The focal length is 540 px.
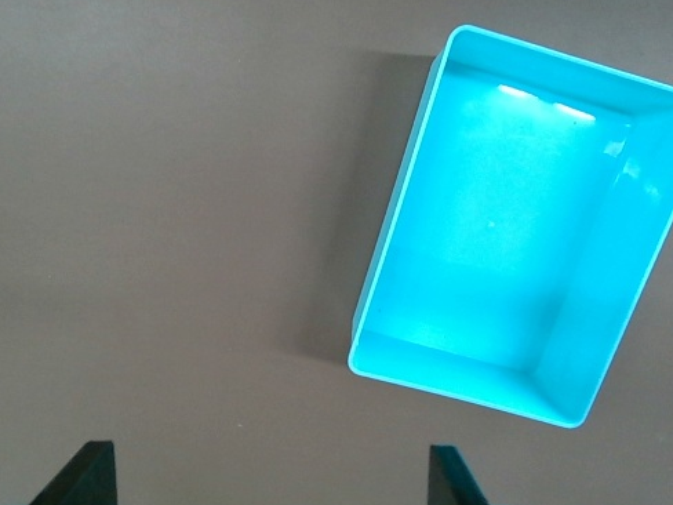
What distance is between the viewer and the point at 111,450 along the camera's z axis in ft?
0.478

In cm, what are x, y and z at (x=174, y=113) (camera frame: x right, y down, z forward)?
(-16.7, -14.2, 54.3)

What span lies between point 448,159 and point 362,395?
0.923 ft

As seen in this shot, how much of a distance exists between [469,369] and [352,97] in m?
0.313

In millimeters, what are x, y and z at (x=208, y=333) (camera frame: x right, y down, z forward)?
(-144, 91, 594)

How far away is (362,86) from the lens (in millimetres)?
545

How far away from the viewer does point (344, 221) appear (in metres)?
0.574

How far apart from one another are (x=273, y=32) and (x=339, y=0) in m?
0.072

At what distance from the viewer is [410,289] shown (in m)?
0.592

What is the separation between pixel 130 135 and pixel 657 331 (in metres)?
0.617

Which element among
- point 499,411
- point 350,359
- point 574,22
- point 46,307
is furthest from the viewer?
point 499,411

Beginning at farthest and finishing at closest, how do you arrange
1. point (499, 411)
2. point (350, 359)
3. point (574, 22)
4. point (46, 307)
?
point (499, 411), point (46, 307), point (574, 22), point (350, 359)

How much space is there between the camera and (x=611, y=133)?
563 mm

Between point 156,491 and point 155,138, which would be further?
point 156,491

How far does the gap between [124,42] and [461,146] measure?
357 millimetres

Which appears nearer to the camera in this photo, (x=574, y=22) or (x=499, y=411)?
(x=574, y=22)

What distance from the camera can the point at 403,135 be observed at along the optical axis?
55.7 cm

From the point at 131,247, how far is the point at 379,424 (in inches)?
13.68

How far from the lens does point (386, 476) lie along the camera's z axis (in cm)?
64.0

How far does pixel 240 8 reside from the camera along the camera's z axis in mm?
525

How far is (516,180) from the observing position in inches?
22.44

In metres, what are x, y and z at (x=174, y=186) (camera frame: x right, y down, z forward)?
(-0.172, -0.069, 0.559)

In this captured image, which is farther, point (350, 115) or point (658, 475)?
point (658, 475)
